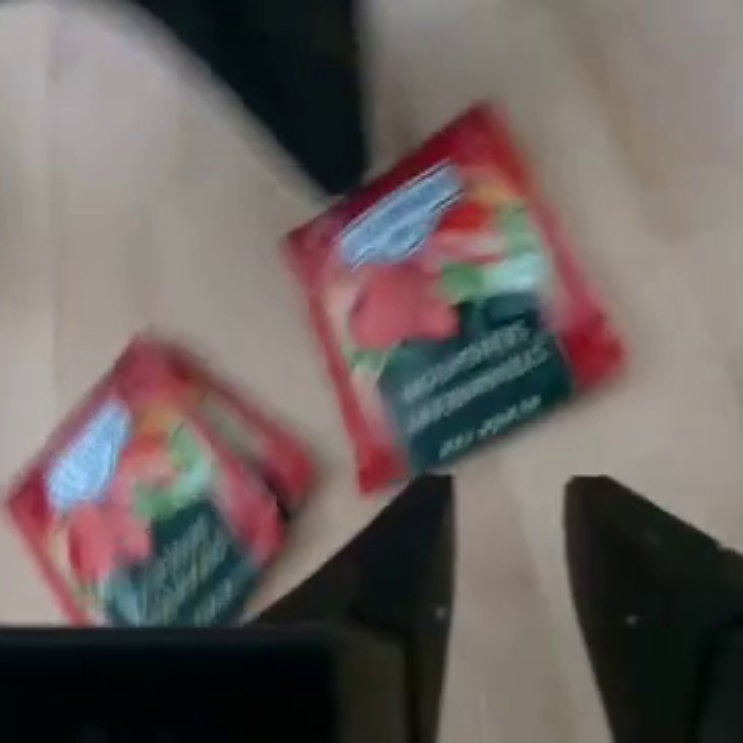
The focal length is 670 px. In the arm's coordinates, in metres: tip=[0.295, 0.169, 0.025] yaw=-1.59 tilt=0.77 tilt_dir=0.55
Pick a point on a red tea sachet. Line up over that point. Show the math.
Red tea sachet: pixel (467, 337)
Going straight down, the gripper lands at: (571, 503)
Offset right in the image ≈ -0.021 m
Offset up in the image ≈ 0.038 m
Image right, in the arm's axes = (cos(yaw), sin(yaw)) = (cos(-1.59), sin(-1.59)) = (-0.019, -1.000)
Image up, in the arm's axes = (-sin(yaw), cos(yaw)) = (1.000, -0.019)
Move = offset right × image right + offset up × image up = -0.021 × (-0.019, -1.000) + 0.038 × (1.000, -0.019) = (0.038, 0.020) m
Goal = tip + move = (0.295, 0.169) + (0.038, 0.020) = (0.333, 0.189) m
Distance to move = √(0.038² + 0.020²) = 0.043 m
Lined up before moving (within 0.02 m)? 0.043 ≥ 0.02, so no
